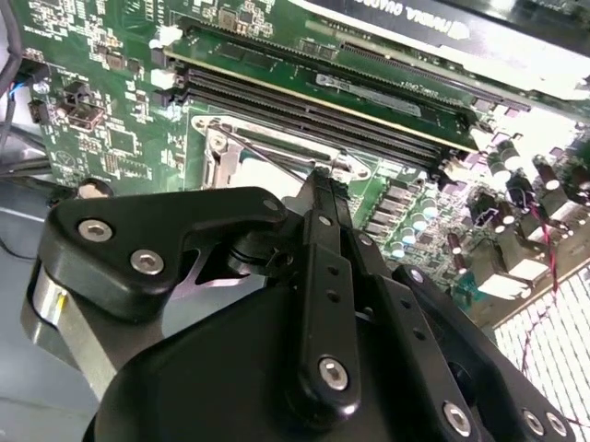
Tell me: the spot at (262, 250) or the spot at (109, 87), which is nearer the camera?
a: the spot at (262, 250)
b: the spot at (109, 87)
Answer: a
Where along the depth axis is the spot at (571, 78), counting from the camera?
a: 0.091 m
b: 0.136 m
c: 0.302 m
d: 0.202 m
Answer: a
Could you estimate how much farther the spot at (261, 173) is from the camera than the spot at (299, 319)?
a: 0.062 m
b: 0.134 m
Answer: b
